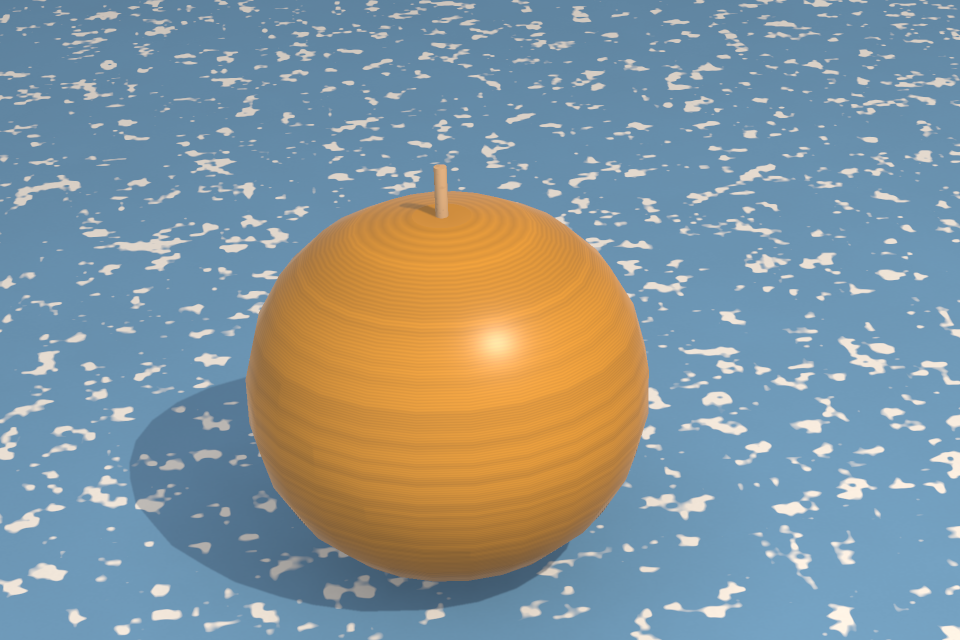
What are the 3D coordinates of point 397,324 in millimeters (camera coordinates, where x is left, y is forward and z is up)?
(15, 386, -1)

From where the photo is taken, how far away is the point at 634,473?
0.461 metres

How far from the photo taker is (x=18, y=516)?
1.483ft

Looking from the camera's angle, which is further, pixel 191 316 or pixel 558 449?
pixel 191 316

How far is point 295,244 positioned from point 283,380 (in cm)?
17.8

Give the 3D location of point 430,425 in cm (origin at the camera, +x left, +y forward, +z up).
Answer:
(0.9, 38.4, -1.9)

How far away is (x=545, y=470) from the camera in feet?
1.283

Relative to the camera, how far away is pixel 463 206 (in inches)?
16.13

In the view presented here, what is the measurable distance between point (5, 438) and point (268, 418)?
0.344 ft

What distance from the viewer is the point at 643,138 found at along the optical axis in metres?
0.631

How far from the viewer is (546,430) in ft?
1.275

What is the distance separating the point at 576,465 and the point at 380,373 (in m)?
0.041

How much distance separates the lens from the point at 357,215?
0.415 m

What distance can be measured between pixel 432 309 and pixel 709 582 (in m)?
0.086

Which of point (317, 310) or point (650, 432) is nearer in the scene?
point (317, 310)

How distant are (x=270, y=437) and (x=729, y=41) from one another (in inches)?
13.58

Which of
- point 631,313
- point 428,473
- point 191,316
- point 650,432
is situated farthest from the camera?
point 191,316

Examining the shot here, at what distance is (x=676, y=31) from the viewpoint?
715 mm

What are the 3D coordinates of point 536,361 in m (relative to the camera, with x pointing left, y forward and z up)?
(-0.010, 0.387, -0.008)

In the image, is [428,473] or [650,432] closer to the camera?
[428,473]

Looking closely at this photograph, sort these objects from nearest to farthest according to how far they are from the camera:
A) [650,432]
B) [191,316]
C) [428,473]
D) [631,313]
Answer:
1. [428,473]
2. [631,313]
3. [650,432]
4. [191,316]

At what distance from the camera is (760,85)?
0.668 m

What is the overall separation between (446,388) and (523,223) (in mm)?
42
